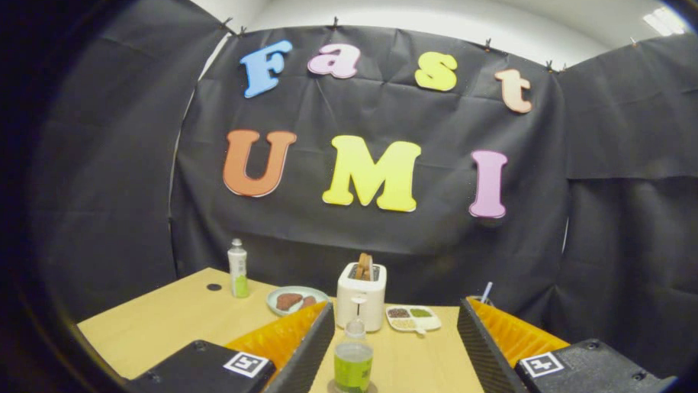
> How far does the small divided dish located at column 413, row 319 sit from the white toaster located at column 361, row 296? Roughly is fine.
Estimated: 21cm.
> Measure point column 316, row 78 to point column 328, row 384, straight line. Roughly is fine.
Looks like 119cm.
> Range to point column 281, row 50? Roughly is fine.
Estimated at 98cm.
> Along the viewing direction, how far away is the small divided dish located at column 413, row 319? Roughly is fine.
Looks like 63cm.
> Which one is farther, camera-wise: point column 317, row 230 or the white toaster located at column 361, row 296?
Point column 317, row 230 is further.
> Measure how much further back point column 316, row 78 is relative to point column 224, row 281. Roughly is fine.
Point column 316, row 78 is farther by 17cm.
> Give me the depth of point column 522, row 53. Roughly is fine.
Roughly 86cm from the viewpoint.
> how far is point column 224, row 281 from point column 586, row 143 in real life
Roughly is fine.
162cm or so.
